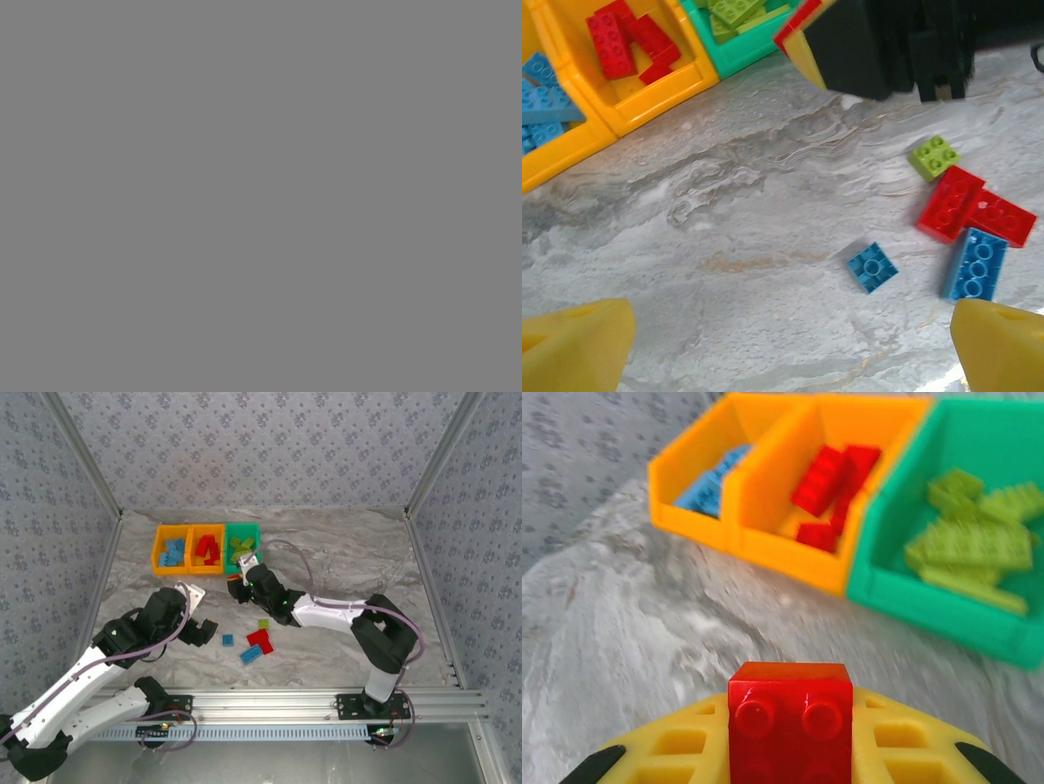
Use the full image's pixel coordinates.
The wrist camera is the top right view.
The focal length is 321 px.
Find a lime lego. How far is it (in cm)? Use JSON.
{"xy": [934, 156], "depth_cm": 29.6}
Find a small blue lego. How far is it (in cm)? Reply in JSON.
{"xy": [872, 267], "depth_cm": 26.9}
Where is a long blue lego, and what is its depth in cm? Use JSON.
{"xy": [976, 263], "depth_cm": 26.1}
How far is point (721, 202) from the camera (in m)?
0.322
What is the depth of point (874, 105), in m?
0.338
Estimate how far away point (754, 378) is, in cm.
27.1
